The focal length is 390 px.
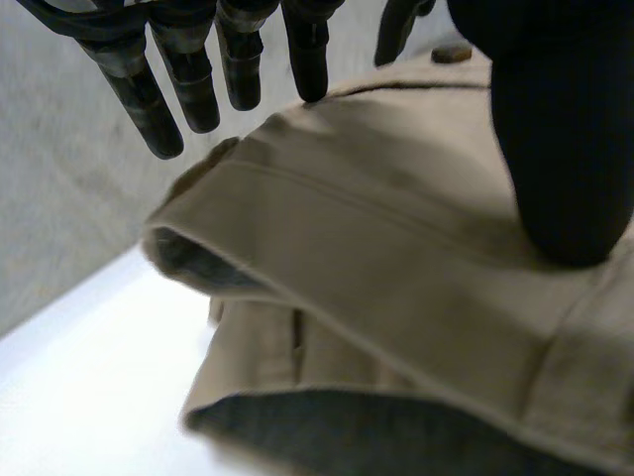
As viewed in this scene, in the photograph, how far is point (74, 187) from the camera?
536mm

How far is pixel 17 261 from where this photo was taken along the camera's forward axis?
1.669ft

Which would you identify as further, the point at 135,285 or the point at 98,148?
the point at 98,148

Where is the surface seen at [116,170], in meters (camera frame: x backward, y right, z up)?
(-0.563, -0.293, 0.104)

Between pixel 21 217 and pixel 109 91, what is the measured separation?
20.8cm

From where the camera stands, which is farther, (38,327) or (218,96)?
(218,96)

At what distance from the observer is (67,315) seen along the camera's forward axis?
439 millimetres

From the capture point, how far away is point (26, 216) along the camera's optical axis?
509 millimetres

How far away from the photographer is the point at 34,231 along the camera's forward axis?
515 millimetres

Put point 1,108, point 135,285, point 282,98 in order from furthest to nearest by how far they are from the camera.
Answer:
point 282,98 → point 1,108 → point 135,285

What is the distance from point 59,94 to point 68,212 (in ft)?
0.52

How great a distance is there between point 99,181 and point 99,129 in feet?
0.24

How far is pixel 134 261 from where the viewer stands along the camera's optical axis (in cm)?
50.8

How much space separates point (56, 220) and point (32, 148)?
9.8 centimetres

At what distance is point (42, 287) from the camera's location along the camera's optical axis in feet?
1.73

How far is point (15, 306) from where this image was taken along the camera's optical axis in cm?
51.4

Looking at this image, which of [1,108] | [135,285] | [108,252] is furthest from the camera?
[108,252]

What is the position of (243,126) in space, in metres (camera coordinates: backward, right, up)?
(-0.665, -0.128, 0.197)

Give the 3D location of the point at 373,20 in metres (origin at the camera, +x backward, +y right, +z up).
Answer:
(-0.797, 0.115, 0.456)

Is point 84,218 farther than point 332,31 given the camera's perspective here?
No

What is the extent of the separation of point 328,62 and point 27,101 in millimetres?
496

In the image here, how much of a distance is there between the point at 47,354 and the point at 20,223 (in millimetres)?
236

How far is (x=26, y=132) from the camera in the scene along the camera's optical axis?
498 mm
